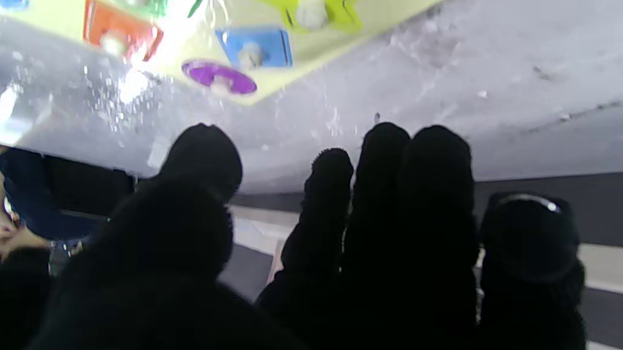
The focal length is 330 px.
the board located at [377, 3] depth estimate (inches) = 5
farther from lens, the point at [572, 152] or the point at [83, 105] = point at [83, 105]
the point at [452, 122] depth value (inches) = 10
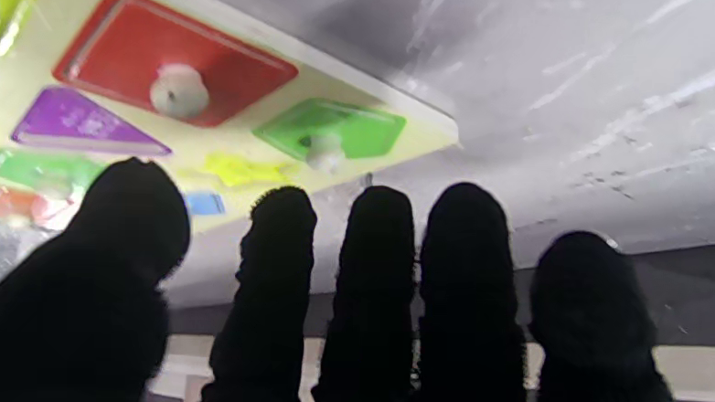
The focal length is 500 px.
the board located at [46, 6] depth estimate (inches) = 4
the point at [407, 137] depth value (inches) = 7
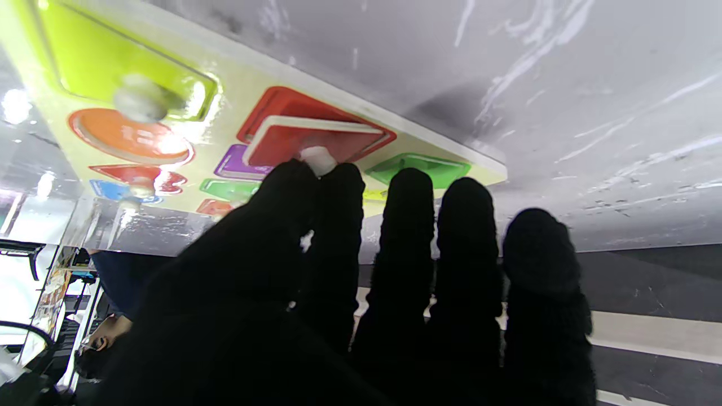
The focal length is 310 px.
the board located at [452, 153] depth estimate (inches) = 5
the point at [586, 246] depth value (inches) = 14
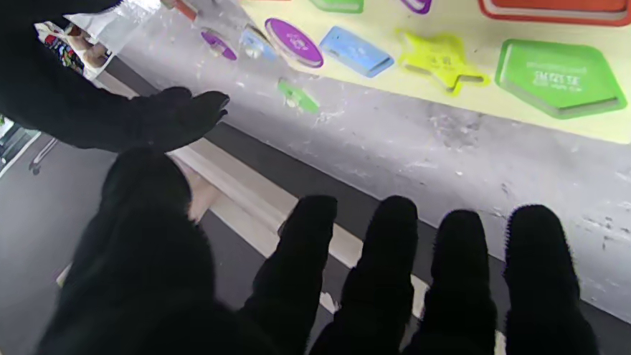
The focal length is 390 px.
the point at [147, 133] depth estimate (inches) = 9
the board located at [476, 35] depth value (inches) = 6
